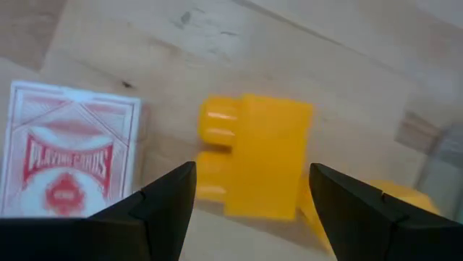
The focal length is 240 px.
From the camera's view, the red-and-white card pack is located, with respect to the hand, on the left.
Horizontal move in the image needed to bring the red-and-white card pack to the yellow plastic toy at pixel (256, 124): right.
